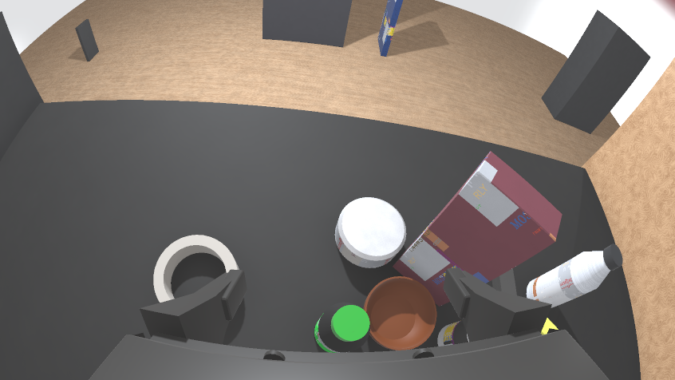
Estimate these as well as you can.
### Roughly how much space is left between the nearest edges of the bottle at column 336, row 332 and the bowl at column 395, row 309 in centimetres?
0.6

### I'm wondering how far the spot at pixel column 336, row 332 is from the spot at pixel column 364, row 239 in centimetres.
13.5

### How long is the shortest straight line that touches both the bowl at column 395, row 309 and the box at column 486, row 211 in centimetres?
0.9

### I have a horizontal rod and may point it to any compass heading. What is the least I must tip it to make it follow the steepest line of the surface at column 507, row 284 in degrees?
0

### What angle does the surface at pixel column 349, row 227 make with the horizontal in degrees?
0

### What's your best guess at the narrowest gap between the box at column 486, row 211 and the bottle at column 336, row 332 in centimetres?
8.8

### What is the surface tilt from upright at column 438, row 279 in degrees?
0

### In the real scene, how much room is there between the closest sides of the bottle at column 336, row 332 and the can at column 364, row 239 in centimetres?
6.3

